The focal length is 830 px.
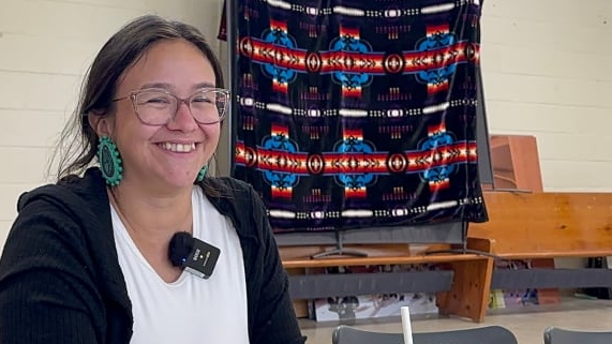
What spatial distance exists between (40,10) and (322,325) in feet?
8.58

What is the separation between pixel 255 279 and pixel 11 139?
3.51 meters

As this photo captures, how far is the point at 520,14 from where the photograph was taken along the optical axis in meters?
6.35

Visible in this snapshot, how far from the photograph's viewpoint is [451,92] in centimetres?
537

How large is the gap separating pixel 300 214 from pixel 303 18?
1.21m

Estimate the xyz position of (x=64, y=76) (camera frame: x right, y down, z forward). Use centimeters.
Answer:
(-142, -56, 486)

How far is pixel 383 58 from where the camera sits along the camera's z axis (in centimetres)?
532

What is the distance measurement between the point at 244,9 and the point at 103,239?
3.66 metres

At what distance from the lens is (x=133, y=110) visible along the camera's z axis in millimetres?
1497

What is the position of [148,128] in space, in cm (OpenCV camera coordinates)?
(-28, -8, 149)

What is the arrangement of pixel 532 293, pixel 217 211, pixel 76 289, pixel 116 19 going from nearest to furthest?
1. pixel 76 289
2. pixel 217 211
3. pixel 116 19
4. pixel 532 293

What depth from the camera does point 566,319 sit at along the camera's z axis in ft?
18.5

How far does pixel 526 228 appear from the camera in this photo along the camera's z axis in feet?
19.1

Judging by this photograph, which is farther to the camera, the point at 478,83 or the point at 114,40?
the point at 478,83

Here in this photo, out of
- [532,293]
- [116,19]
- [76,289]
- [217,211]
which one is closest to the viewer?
[76,289]

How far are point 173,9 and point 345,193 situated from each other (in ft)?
5.21

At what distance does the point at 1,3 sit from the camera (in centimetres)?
465

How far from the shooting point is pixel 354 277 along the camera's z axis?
534cm

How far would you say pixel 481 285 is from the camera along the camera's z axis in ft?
18.1

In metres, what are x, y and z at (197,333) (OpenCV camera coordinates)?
(-0.19, 0.29, 1.47)

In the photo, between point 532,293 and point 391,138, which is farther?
point 532,293

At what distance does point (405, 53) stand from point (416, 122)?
0.46 m

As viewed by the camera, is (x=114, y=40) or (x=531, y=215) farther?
(x=531, y=215)
